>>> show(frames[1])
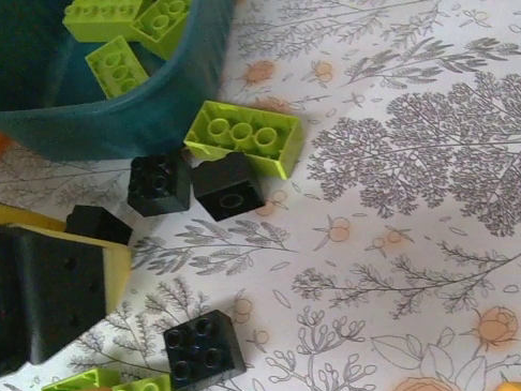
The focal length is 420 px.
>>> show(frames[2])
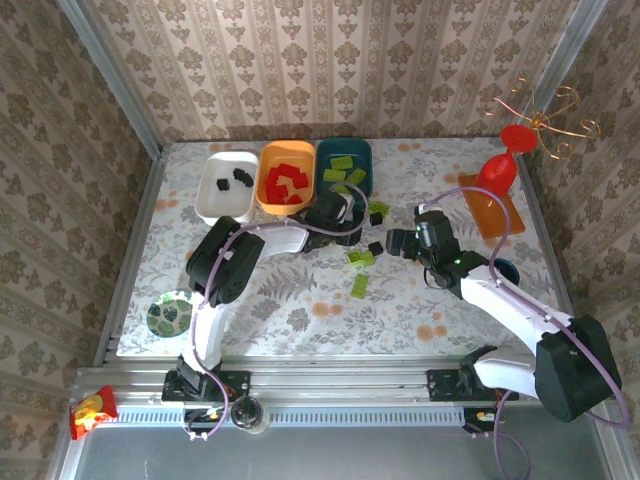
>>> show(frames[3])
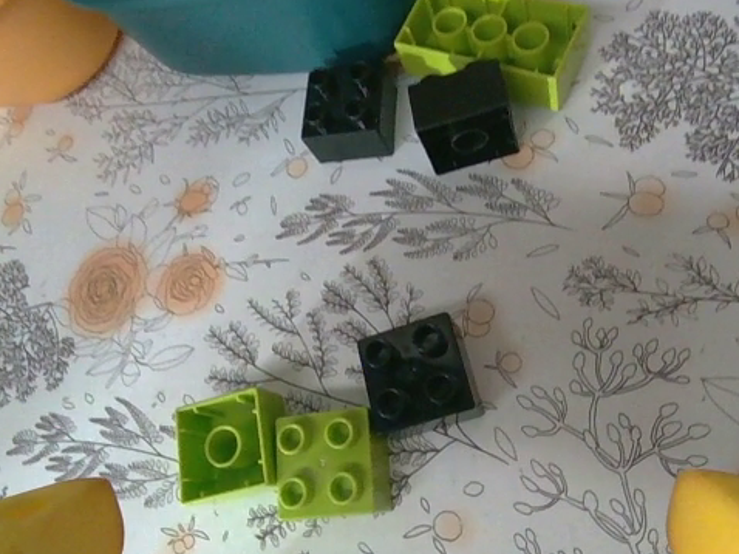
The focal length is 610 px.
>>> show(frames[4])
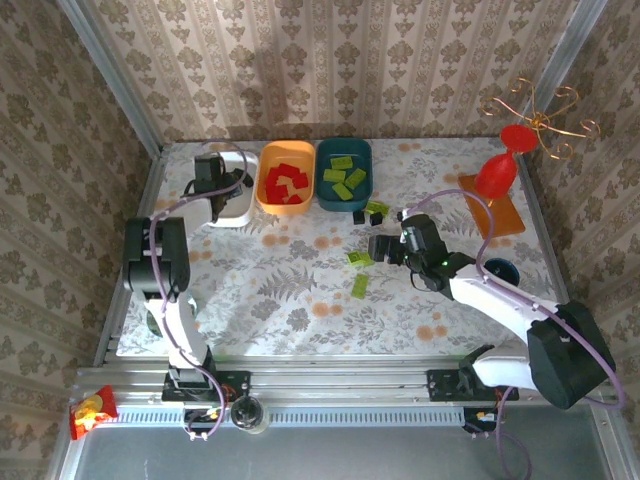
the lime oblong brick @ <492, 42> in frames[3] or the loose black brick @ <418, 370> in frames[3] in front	the loose black brick
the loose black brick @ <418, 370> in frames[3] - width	3 cm
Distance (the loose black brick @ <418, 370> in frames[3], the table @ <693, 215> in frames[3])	10 cm
